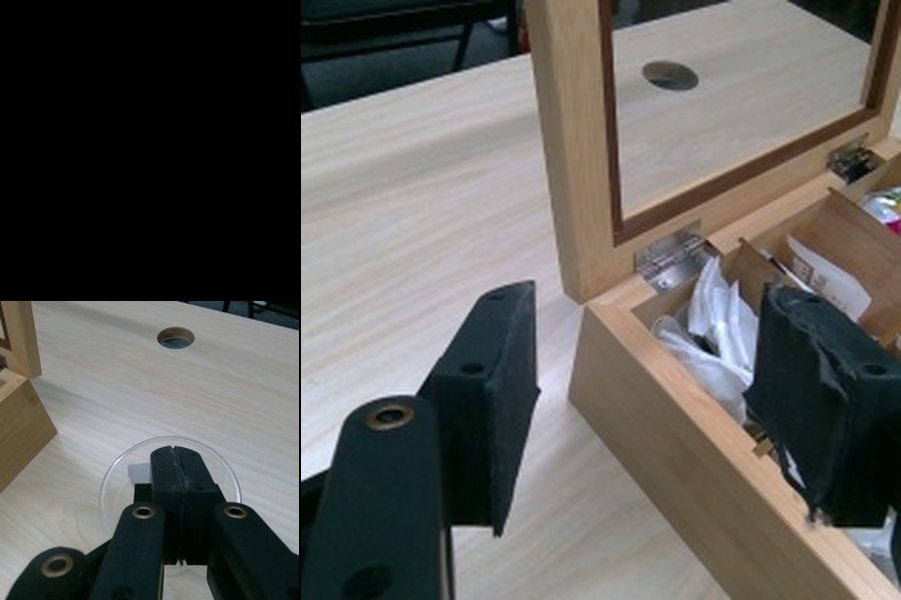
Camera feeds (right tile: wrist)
Of the spot at pixel (422,296) and the spot at pixel (502,426), the shallower in depth is the spot at pixel (502,426).
Of the spot at pixel (634,373) and the spot at pixel (814,566), the shallower in depth is the spot at pixel (814,566).
For the spot at pixel (687,423) versus the spot at pixel (777,193), closer to the camera is the spot at pixel (687,423).
